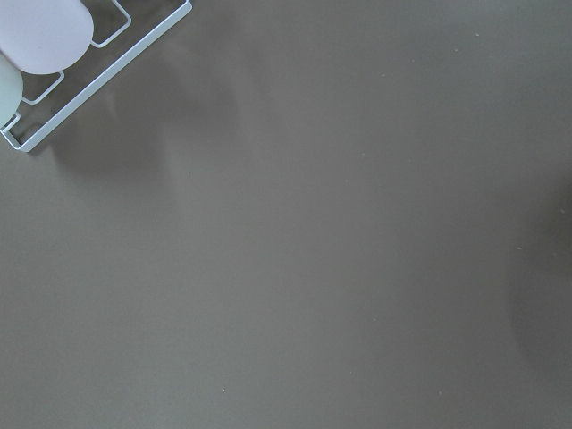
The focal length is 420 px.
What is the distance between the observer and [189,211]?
410 millimetres

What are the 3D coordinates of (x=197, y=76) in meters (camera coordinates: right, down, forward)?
(-0.088, -0.140, 0.415)

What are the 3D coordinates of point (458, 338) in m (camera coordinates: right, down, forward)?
(0.163, 0.115, 0.392)

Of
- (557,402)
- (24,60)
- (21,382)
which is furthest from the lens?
(21,382)

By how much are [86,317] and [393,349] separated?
0.987 ft

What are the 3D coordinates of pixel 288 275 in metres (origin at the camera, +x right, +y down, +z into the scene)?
(0.002, 0.057, 0.402)

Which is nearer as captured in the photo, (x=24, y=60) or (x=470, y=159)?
(x=24, y=60)

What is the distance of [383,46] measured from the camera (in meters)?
0.407

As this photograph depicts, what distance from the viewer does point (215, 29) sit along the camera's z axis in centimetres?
41.6

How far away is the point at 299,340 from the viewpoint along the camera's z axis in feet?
1.309

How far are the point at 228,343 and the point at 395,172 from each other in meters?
0.231

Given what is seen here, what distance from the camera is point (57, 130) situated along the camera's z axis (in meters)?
0.420

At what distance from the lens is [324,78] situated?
409 millimetres

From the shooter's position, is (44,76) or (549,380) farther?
(44,76)

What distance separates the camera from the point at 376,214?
400mm

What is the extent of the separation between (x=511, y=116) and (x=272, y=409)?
0.363m

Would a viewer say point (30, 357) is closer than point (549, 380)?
No

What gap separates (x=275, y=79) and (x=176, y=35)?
0.111 m

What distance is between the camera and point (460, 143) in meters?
0.400

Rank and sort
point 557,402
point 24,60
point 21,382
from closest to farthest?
point 24,60 → point 557,402 → point 21,382

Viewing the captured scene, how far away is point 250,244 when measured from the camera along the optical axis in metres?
0.405

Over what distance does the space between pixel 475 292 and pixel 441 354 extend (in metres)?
0.066
